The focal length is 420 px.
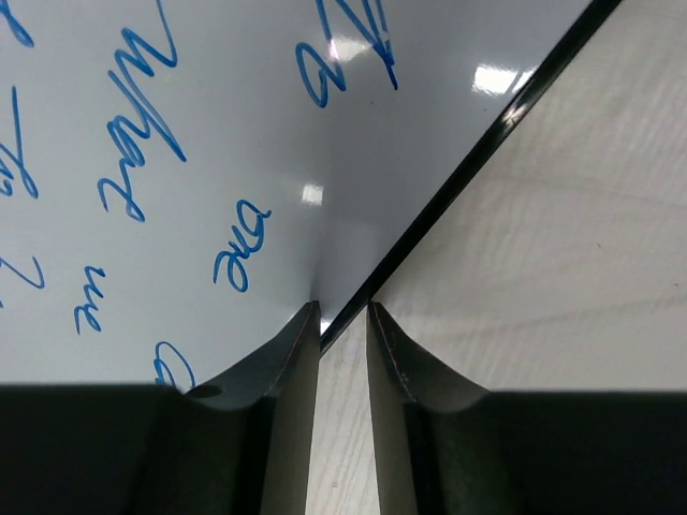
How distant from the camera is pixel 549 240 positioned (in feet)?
0.449

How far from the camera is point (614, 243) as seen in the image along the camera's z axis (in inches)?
5.29

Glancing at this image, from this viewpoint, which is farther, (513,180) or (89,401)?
(513,180)

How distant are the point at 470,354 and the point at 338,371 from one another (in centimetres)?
5.4

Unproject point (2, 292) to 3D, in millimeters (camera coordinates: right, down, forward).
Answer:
(-145, 15, 176)

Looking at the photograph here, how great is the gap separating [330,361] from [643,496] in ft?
0.487

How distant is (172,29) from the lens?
122mm

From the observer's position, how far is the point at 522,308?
149mm

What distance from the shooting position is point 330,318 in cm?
16.3

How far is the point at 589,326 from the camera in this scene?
15.0 centimetres

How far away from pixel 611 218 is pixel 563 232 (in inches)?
0.58

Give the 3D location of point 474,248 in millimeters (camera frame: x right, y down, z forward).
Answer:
(45, -3, 141)

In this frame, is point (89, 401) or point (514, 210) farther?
point (514, 210)

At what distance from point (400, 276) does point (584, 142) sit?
0.233 ft

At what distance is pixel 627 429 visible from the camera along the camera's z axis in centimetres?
3.0

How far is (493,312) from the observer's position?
5.97 inches

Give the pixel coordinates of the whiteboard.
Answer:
(248,150)
